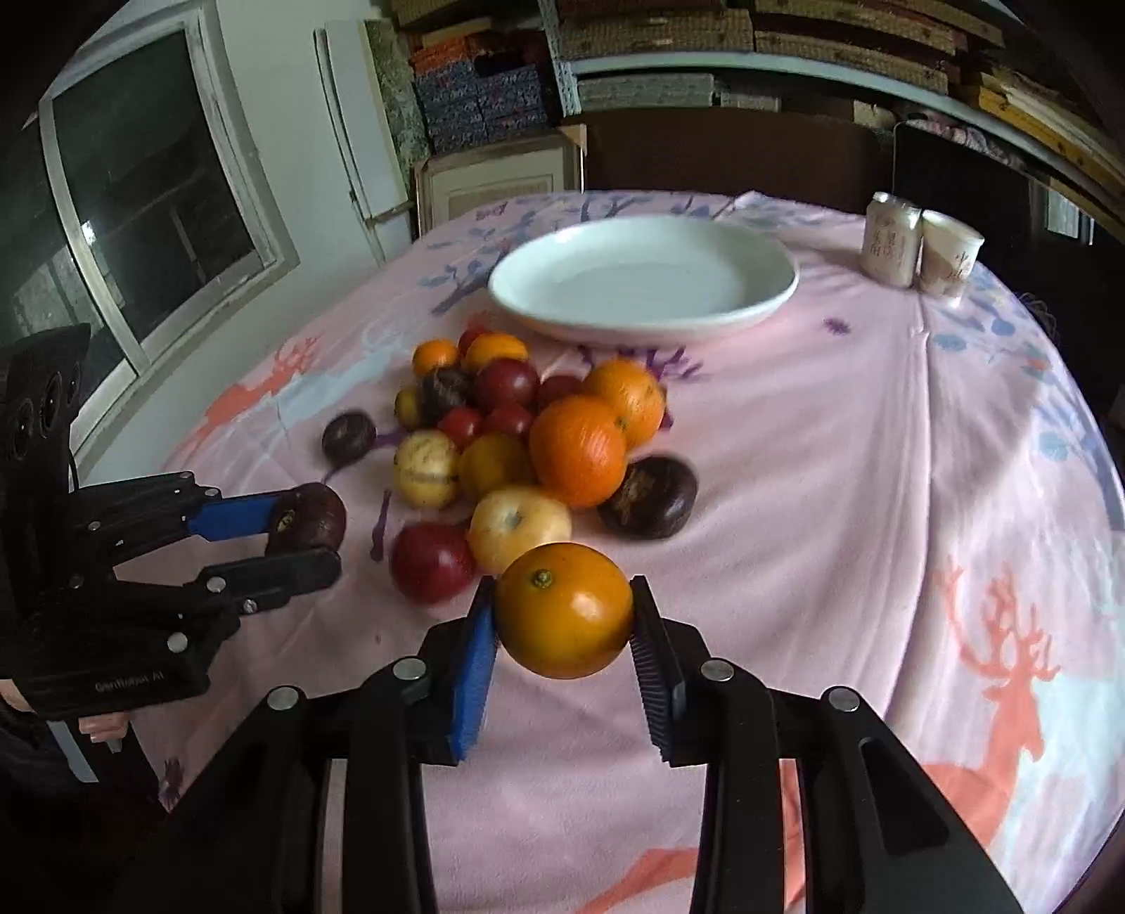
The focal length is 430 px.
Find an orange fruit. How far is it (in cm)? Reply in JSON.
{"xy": [564, 610], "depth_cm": 9.6}
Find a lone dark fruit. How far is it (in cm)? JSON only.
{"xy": [349, 436], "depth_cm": 25.1}
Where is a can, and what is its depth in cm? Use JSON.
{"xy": [891, 238], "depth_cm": 27.6}
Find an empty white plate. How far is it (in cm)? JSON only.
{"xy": [644, 278], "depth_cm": 35.1}
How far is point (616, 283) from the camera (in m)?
0.350
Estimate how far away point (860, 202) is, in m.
0.733
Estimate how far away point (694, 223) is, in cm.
37.1
